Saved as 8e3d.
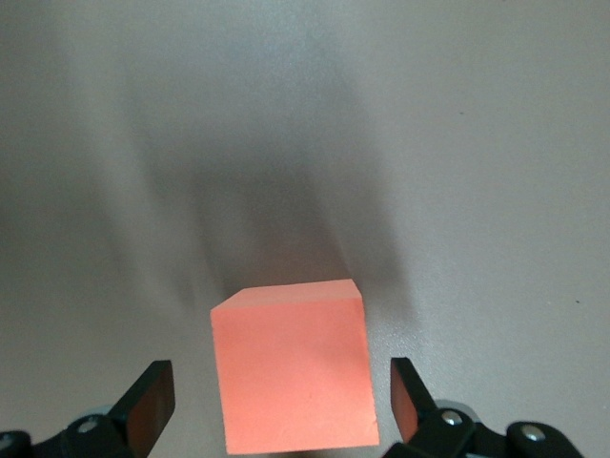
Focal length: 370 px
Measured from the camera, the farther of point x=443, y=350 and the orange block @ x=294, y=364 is point x=443, y=350.
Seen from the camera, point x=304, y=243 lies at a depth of 20.5 centimeters.
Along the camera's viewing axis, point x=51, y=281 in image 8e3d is 21.4 centimeters out.
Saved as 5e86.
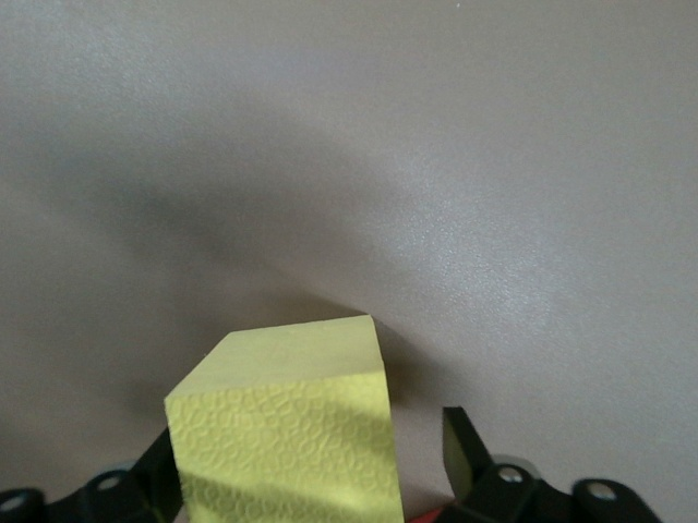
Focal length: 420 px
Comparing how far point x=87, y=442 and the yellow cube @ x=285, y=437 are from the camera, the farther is point x=87, y=442.
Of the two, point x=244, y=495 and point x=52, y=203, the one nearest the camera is point x=244, y=495.
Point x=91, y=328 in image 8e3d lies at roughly 21.2 centimeters from the camera.
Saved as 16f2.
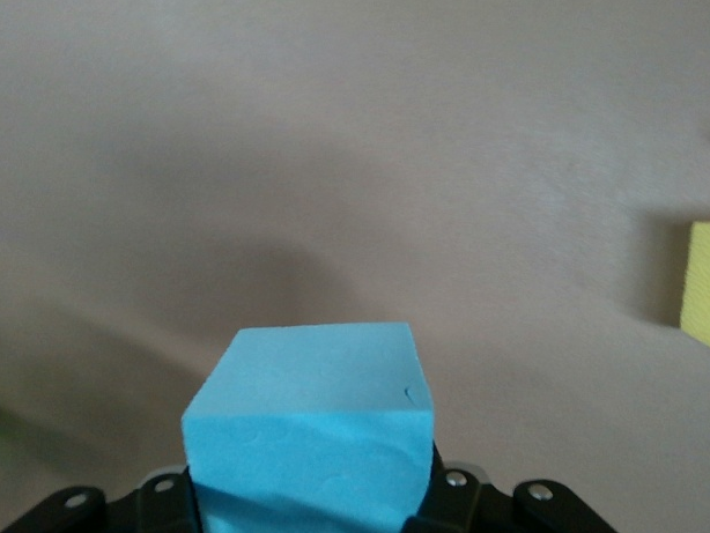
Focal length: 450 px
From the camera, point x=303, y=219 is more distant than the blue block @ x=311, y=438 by 15.3 centimeters.
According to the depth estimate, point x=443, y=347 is 26.0 centimeters from the camera.
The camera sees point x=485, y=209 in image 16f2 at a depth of 24.2 centimeters.
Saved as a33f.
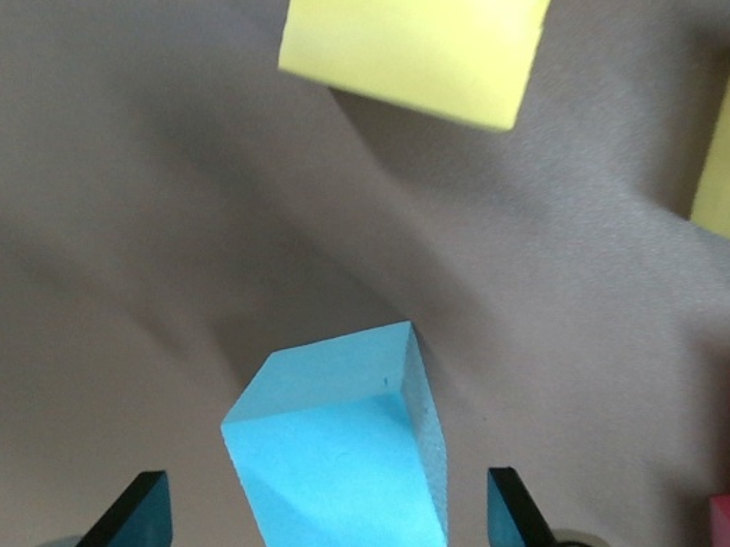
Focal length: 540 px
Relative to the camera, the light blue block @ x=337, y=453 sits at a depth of 16.2 centimeters.
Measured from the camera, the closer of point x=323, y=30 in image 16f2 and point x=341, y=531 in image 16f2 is point x=341, y=531 in image 16f2.
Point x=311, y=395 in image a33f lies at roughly 16.9 centimeters from the camera.
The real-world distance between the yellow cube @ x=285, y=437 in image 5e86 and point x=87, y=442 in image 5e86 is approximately 12.0 centimeters.
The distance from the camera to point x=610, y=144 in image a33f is 18.6 centimeters.
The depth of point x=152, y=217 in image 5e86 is 16.9 centimeters.
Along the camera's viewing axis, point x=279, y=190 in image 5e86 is 16.8 centimeters out.
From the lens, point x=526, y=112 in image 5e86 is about 16.5 centimeters away.
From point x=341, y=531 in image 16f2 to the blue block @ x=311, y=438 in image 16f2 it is 2.6 centimeters.
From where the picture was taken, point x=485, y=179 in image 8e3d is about 19.9 centimeters away.
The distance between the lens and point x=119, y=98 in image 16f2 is 25.2 centimeters.
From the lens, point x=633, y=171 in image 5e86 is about 16.7 centimeters away.
